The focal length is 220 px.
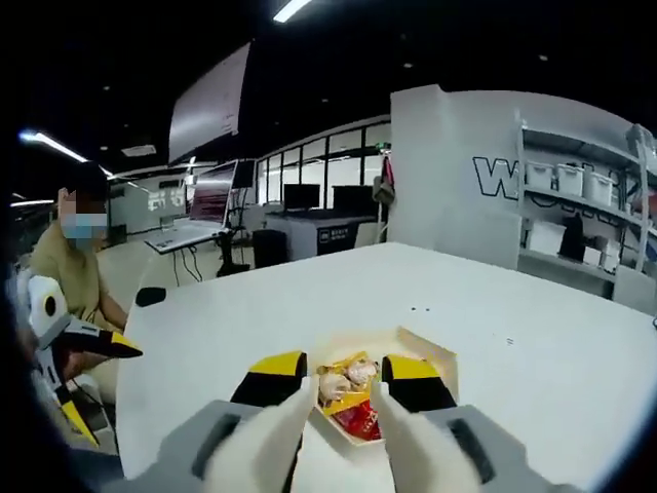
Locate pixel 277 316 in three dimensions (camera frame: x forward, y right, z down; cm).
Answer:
(42.1, -13.0, 12.3)

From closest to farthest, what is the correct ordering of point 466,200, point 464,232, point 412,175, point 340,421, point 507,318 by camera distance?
point 340,421 → point 507,318 → point 464,232 → point 466,200 → point 412,175

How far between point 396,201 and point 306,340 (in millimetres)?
2529

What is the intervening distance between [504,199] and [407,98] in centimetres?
176.7

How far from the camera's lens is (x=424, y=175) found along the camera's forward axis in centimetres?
233.0

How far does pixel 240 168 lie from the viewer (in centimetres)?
212.6

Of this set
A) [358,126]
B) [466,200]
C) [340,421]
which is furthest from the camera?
[358,126]

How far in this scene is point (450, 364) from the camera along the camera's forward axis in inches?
9.84

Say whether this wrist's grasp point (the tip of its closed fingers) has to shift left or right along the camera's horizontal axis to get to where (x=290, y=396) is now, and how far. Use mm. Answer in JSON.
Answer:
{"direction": "left", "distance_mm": 30}

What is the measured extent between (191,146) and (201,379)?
2.586ft

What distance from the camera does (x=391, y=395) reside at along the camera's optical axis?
0.235 ft

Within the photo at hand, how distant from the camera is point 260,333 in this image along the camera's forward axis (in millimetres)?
359

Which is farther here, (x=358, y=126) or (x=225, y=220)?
(x=358, y=126)

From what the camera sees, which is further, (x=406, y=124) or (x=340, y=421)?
(x=406, y=124)

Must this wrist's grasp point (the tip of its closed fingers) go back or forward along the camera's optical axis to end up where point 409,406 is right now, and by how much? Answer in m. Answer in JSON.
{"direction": "back", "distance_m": 0.065}

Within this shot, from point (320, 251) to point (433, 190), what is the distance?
1.50 meters

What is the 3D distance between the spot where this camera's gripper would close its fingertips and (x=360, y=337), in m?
0.21

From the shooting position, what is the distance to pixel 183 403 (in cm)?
17.6

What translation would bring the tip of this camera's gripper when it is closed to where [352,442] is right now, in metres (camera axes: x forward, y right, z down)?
(0.015, -0.001, 0.112)

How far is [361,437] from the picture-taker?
162mm

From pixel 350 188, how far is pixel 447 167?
1801 mm

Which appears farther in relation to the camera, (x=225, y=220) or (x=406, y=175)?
(x=406, y=175)

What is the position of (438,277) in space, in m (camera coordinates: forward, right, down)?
(0.658, 0.319, 0.068)

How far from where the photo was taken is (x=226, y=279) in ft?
1.93

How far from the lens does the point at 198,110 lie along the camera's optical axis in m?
0.54

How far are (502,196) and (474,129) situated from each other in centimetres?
86.3

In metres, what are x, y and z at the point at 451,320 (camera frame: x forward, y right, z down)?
(0.408, 0.235, 0.137)
